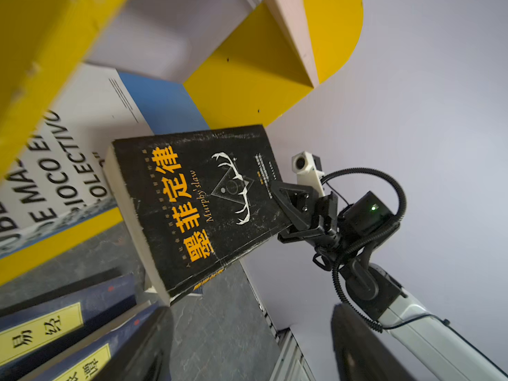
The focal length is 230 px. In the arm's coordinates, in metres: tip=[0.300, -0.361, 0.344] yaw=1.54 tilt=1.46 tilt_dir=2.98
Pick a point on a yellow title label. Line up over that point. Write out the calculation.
Yellow title label: at (18, 340)
Spot straight below the gripper: below the picture
Gap right in the picture ≈ -0.025 m
Gap up in the picture ≈ 0.071 m
Picture right, in the arm's axes = (cos(yaw), sin(yaw)) = (cos(1.54), sin(1.54)) = (0.031, 1.000)
Picture up, in the arm's axes = (-sin(yaw), cos(yaw)) = (-1.000, 0.031)
Move = gap right × picture right + gap up × picture up = -0.025 × (0.031, 1.000) + 0.071 × (-1.000, 0.031) = (-0.072, -0.023) m
Goal = tip + move = (0.300, -0.361) + (-0.072, -0.023) = (0.228, -0.384) m
Length of the move = √((-0.072)² + (-0.023)²) = 0.076 m
Already lined up (within 0.02 m)? 0.076 ≥ 0.02, so no
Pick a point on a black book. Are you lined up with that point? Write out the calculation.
Black book: at (189, 183)
Spot straight below the gripper: below the picture
Gap right in the picture ≈ -0.005 m
Gap up in the picture ≈ 0.151 m
Picture right, in the arm's axes = (cos(yaw), sin(yaw)) = (cos(1.54), sin(1.54)) = (0.031, 1.000)
Picture up, in the arm's axes = (-sin(yaw), cos(yaw)) = (-1.000, 0.031)
Move = gap right × picture right + gap up × picture up = -0.005 × (0.031, 1.000) + 0.151 × (-1.000, 0.031) = (-0.151, 0.000) m
Goal = tip + move = (0.300, -0.361) + (-0.151, 0.000) = (0.149, -0.361) m
Length of the move = √((-0.151)² + 0.000²) = 0.151 m
Lined up (within 0.02 m)? 0.151 ≥ 0.02, so no
